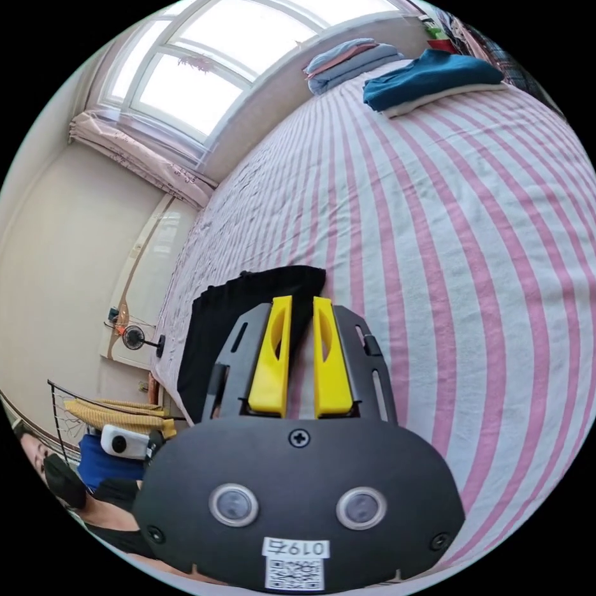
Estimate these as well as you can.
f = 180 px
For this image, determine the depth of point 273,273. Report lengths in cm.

approx. 32.4 centimeters

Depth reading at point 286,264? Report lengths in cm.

approx. 36.7 centimeters

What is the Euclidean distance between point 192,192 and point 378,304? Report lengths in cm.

approx. 305.8 centimeters

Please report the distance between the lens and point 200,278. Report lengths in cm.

approx. 100.0 centimeters

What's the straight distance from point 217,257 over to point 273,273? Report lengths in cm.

approx. 64.3 centimeters

